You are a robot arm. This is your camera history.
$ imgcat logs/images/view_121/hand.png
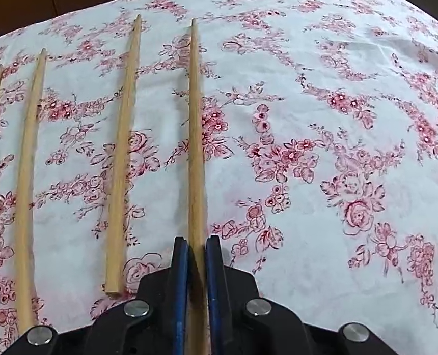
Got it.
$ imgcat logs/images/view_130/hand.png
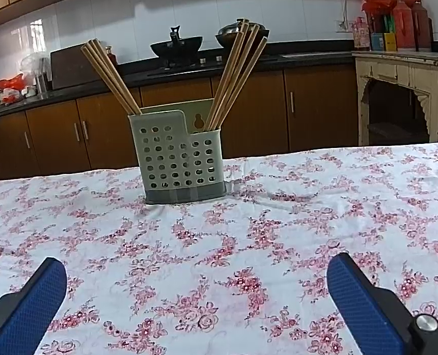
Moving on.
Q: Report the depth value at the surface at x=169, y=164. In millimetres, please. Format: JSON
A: {"answer_mm": 460}
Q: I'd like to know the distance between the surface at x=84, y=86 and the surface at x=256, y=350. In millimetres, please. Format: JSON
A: {"answer_mm": 1908}
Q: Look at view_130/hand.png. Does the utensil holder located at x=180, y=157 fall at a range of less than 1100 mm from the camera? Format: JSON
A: {"answer": true}
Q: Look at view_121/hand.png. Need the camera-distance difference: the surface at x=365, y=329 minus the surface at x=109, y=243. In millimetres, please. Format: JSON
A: {"answer_mm": -61}
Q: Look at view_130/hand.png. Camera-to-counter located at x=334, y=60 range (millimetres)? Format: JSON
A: {"answer_mm": 1495}
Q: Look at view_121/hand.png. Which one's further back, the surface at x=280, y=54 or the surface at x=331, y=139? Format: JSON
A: {"answer": "surface at x=280, y=54"}
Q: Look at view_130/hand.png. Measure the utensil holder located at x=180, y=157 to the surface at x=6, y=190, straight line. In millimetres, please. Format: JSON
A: {"answer_mm": 460}
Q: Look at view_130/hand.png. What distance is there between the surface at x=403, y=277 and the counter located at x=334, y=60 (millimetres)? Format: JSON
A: {"answer_mm": 1481}
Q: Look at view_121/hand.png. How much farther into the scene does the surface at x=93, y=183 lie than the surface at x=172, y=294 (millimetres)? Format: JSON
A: {"answer_mm": 65}
